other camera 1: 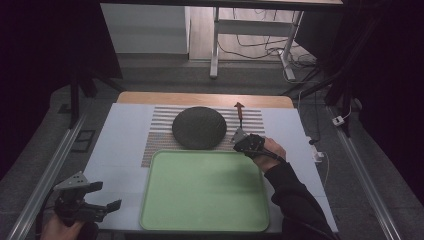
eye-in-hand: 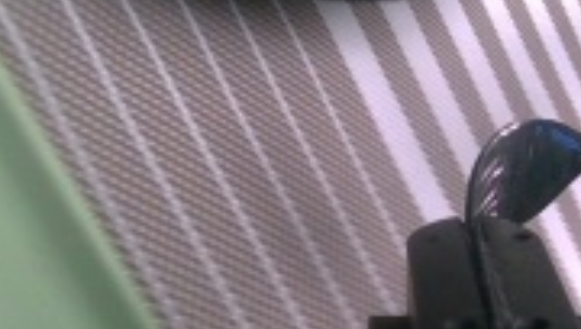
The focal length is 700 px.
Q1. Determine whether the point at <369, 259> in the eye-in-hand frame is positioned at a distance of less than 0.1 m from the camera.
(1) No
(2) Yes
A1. 1

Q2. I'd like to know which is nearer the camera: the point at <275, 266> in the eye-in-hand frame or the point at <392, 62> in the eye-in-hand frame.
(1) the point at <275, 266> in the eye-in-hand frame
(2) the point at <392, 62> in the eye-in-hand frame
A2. 1

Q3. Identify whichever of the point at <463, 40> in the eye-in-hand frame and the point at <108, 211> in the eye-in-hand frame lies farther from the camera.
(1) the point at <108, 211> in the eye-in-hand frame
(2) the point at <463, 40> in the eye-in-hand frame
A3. 2

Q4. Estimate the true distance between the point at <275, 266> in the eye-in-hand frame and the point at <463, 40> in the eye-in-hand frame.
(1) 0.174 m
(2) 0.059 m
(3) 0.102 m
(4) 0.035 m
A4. 3

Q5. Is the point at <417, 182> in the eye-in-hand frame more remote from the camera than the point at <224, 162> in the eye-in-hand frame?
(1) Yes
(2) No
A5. 1

